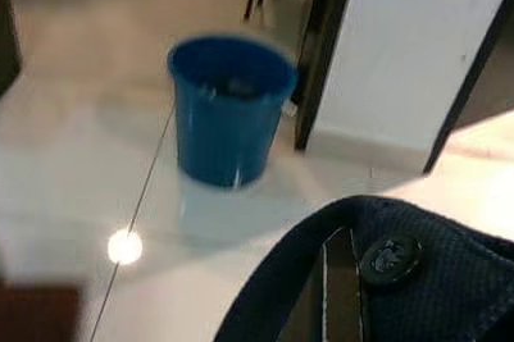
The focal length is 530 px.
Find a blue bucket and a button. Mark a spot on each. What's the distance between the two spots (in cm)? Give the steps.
Blue bucket: pixel (240, 126), depth ≈ 102.1 cm
Button: pixel (391, 260), depth ≈ 8.1 cm
Gap in the image plane ≈ 21.1 cm
Depth gap = 102.1 - 8.1 = 94.0 cm
Total distance = √(gap in the image plane² + depth gap²) = √(21.1² + 94.0²) = 96.3 cm
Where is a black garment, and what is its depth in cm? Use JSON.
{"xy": [480, 277], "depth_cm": 7.1}
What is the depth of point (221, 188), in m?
1.134
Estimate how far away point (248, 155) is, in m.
1.095
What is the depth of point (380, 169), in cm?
132.7
